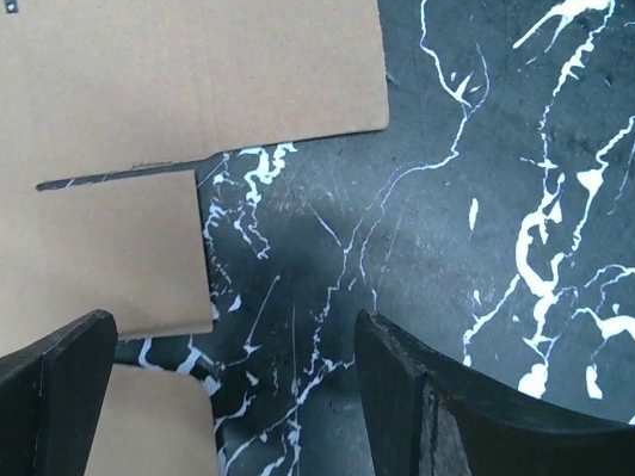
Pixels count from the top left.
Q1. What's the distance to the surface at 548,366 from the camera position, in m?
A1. 0.180 m

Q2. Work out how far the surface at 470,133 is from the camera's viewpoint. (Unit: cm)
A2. 18.0 cm

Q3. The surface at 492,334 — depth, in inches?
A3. 7.1 in

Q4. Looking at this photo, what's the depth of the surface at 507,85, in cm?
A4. 18.1 cm

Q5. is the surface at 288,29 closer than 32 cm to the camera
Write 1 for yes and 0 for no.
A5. 1

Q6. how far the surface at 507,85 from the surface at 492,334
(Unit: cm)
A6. 8.3 cm

